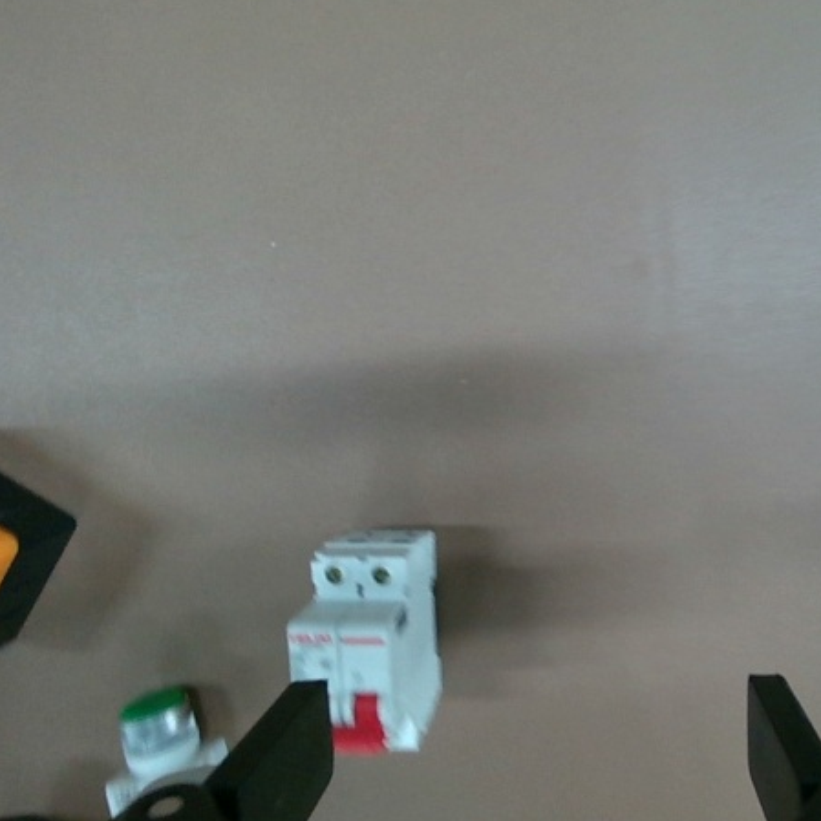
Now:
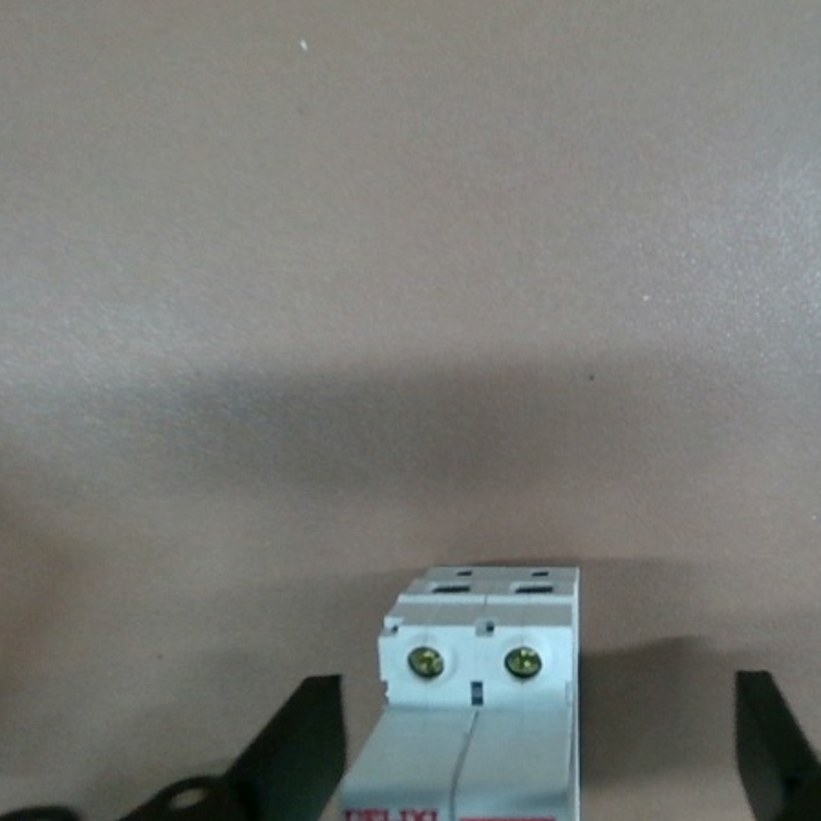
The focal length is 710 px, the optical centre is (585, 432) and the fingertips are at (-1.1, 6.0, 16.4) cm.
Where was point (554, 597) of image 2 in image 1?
[405, 544]
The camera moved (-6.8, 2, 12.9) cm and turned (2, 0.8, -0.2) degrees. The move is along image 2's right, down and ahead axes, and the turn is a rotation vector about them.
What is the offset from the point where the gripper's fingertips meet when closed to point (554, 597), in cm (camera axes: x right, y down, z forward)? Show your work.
Same point in image 1: (405, 544)
Lens distortion: small
Corrected for the turn = (405, 544) rotated by (-2, -0.8, 0.2) degrees = (393, 569)
Shift in x = 393 - 554 = -161 px
Pixels from centre = 393 - 585 = -192 px
Depth = (focal length * move right - pixels from centre * move ahead) / shift = (710 * (-6.8) - (-192) * 12.9) / (-161) = (-4828 - (-2476.8)) / (-161) = -2351.2 / (-161) = 14.6 cm
Right of the camera = (x - centre x) * depth / focal length = (554 - 585) * 14.6 / 710 = -0.6 cm
Down from the camera = (y - centre y) * depth / focal length = (597 - 432) * 14.6 / 710 = 3.4 cm
From the fingertips = (right, down, depth) - fingertips = (-0.6, 3.4, 14.6) - (-1.1, 6.0, 16.4) = (0.5, -2.6, -1.8) cm
Would closing now pinch that exact spot? no
